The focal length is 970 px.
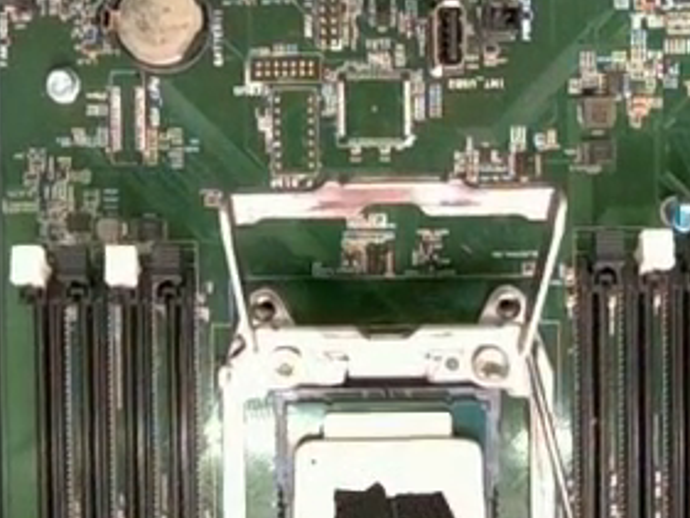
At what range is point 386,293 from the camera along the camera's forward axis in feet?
0.741

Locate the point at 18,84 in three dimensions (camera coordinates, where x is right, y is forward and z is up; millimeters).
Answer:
(-76, 223, 41)

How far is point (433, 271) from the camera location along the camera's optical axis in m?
0.225

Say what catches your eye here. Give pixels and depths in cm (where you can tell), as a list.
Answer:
- pale square (394, 479)
- cpu cover (394, 202): 21.9 cm

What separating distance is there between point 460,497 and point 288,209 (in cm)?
7.4

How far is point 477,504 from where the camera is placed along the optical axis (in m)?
0.222

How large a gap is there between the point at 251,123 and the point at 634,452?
0.115 meters

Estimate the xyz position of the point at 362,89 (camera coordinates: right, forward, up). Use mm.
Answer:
(4, 221, 39)

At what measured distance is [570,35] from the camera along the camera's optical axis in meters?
0.219

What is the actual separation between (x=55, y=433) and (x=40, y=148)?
66 millimetres

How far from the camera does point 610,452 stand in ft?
0.743

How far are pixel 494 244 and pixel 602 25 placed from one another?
0.056 m

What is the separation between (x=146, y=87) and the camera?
22.2 centimetres

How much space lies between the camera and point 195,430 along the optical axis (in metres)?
0.228

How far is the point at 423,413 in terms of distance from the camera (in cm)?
22.1
